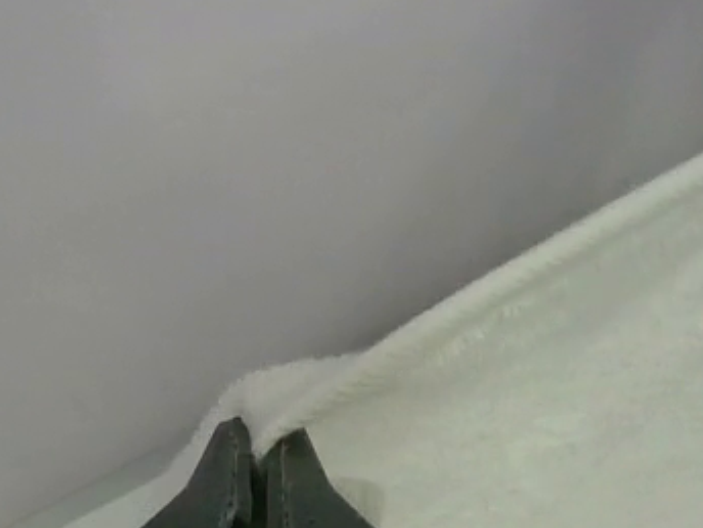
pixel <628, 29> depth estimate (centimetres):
49.5
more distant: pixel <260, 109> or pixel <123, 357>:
pixel <123, 357>
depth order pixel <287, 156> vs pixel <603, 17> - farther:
pixel <603, 17>
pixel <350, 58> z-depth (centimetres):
37.5
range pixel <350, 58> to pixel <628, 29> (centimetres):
20.4
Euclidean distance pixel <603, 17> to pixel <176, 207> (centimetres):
26.5
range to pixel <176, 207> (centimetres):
37.1
